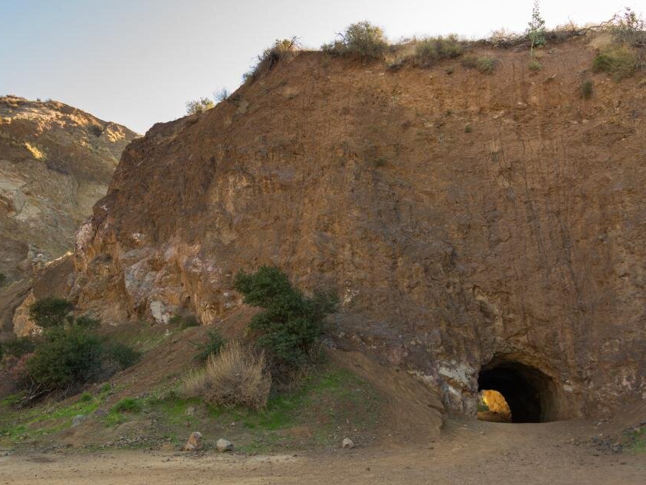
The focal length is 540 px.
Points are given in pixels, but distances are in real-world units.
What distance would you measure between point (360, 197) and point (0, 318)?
21.7 metres

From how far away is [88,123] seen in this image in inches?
2328

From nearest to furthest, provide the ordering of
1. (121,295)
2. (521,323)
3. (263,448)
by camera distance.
(263,448) < (521,323) < (121,295)

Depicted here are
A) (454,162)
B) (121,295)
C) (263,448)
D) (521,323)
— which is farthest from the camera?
(121,295)

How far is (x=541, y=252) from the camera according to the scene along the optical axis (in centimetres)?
1466

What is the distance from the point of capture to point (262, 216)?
17.1 meters

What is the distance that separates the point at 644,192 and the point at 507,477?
32.4 ft

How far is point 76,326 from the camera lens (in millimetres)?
16270

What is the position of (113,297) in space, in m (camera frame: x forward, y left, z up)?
(20.18, 7.99, -2.09)

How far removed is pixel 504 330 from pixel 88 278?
16047 mm

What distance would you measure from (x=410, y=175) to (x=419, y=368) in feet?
20.7

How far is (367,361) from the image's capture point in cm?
1235

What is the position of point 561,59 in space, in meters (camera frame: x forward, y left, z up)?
(17.85, -7.82, 6.01)

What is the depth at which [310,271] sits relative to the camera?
14.8 m

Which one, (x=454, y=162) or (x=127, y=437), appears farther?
(x=454, y=162)

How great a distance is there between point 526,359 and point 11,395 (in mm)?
13976

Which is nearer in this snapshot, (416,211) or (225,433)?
(225,433)

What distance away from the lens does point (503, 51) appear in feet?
63.3

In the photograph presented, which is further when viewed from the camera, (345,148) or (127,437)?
(345,148)

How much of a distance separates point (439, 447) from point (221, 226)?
10.4 m

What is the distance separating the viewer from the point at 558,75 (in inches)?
683

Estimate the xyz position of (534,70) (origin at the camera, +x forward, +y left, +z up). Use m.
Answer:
(17.74, -6.90, 5.61)

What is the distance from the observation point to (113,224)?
2120 centimetres
